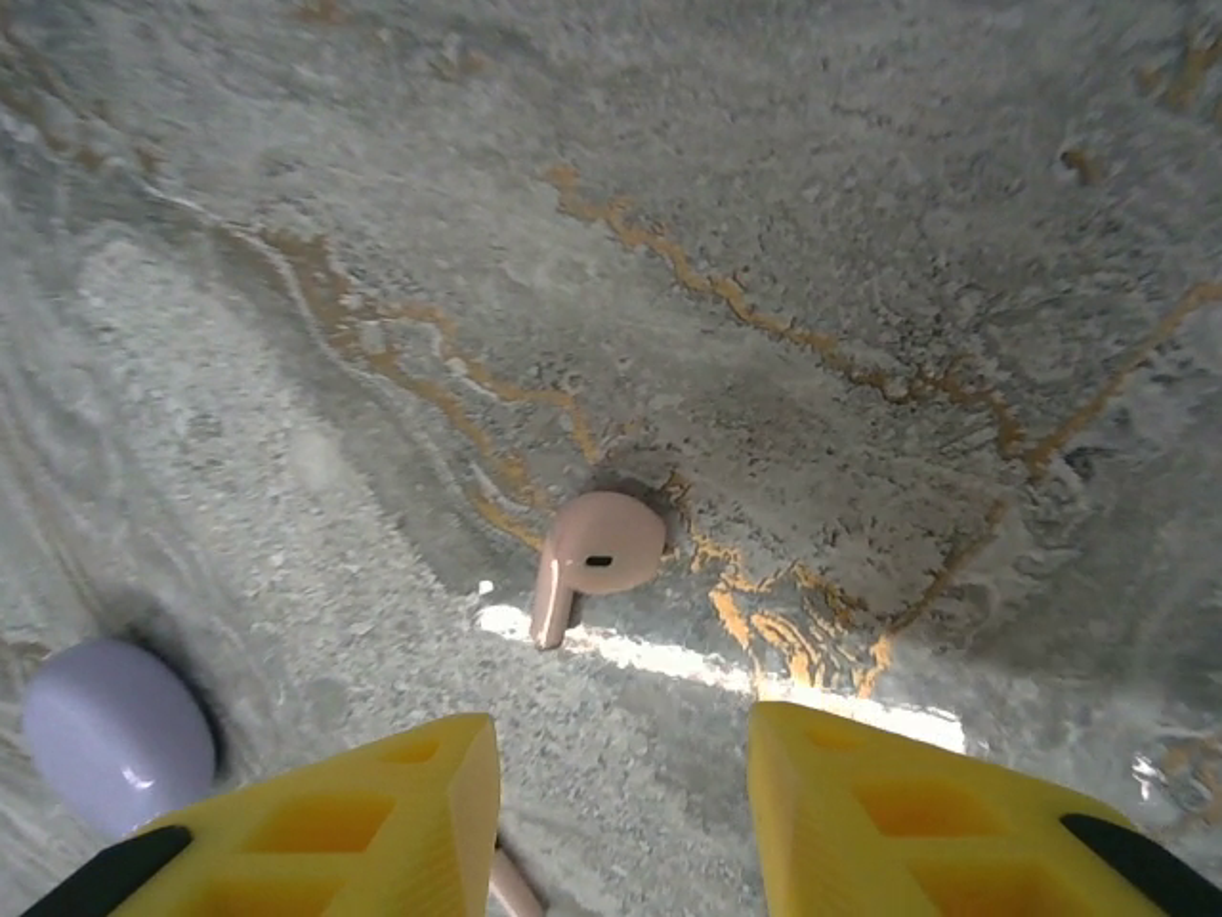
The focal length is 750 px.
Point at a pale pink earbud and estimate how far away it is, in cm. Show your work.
Location: (604, 545)
Endpoints: (554, 519), (606, 592)
Size in the image = √((606 − 554)² + (592 − 519)²) = 90 px
True size ≈ 1.3 cm
Depth = focal length × true size / size in the image = 750 × 1.3 / 90 = 10.8 cm
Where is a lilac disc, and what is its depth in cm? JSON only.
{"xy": [117, 730], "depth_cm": 16.1}
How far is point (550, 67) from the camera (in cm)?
9.9
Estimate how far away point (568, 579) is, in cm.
11.0
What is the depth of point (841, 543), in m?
0.10
